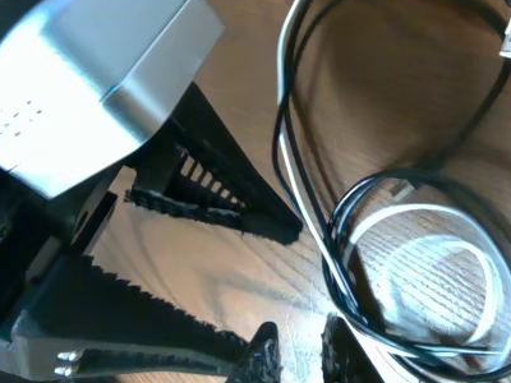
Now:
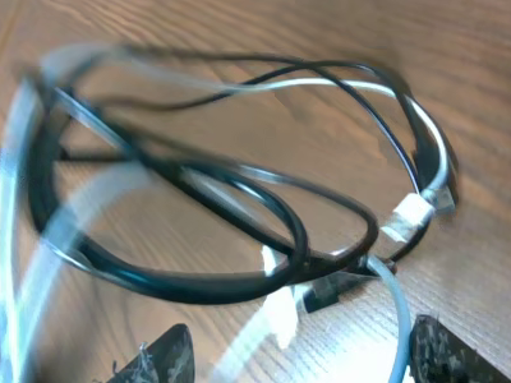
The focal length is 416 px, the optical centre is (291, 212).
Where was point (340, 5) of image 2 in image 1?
out of view
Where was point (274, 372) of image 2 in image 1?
[300, 265]
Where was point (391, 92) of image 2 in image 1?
out of view
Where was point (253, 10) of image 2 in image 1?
out of view
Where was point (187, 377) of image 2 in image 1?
on the gripper
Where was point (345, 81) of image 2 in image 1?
out of view
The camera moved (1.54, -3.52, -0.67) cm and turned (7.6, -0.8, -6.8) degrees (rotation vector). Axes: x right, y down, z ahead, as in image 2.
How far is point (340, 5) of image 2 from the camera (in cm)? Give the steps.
Same point in image 1: out of view, so can't triangulate
Estimated depth ≈ 31.2 cm
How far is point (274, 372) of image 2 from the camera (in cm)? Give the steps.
Same point in image 1: (300, 265)
Lens distortion: small
Without the rotation = (300, 265) rotated by (-7.6, 0.8, 6.8) degrees = (296, 323)
Disparity in y = 323 − 372 = -49 px
Pixels from centre = 323 − 212 = 111 px
Depth = (focal length × move down − pixels from centre × move ahead) ÷ disparity = (416 × (-3.52) − 111 × (-0.67)) ÷ (-49) = (-1464.32 − (-74.37)) ÷ (-49) = -1389.95 ÷ (-49) = 28.4 cm
